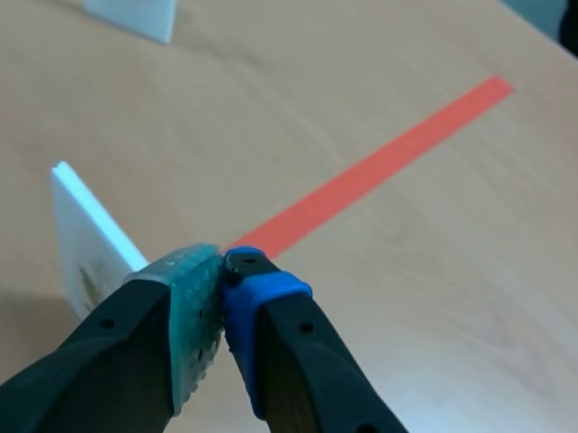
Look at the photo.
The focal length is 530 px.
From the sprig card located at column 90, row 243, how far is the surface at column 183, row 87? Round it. That's roughly 19 centimetres.
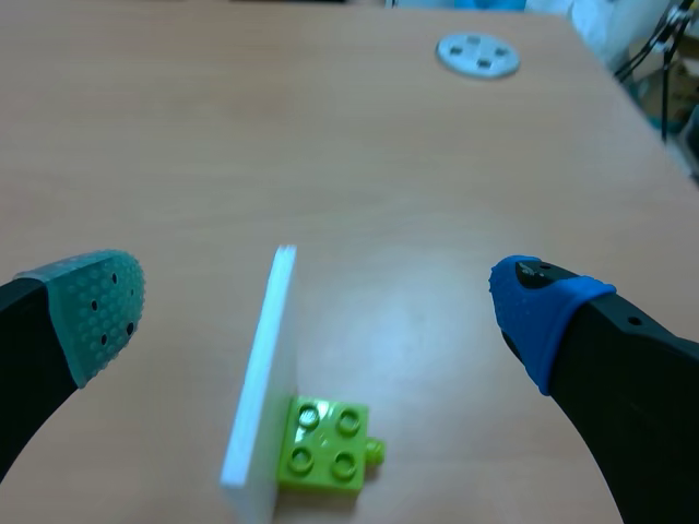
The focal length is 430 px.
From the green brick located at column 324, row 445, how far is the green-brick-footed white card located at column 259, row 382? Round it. That's roughly 8 centimetres.
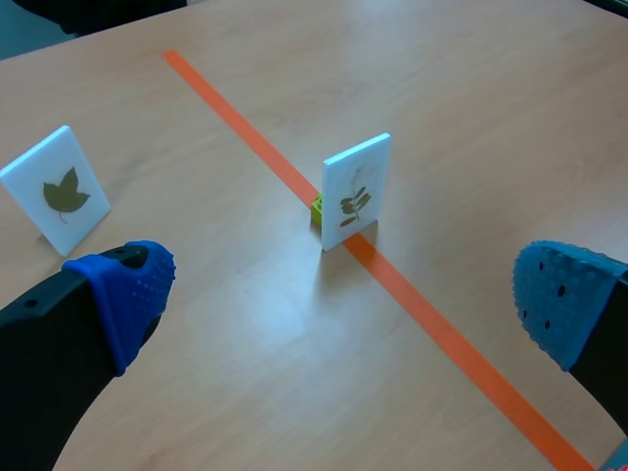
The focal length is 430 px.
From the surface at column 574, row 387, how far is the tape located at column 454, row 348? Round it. That's roughly 9 centimetres.
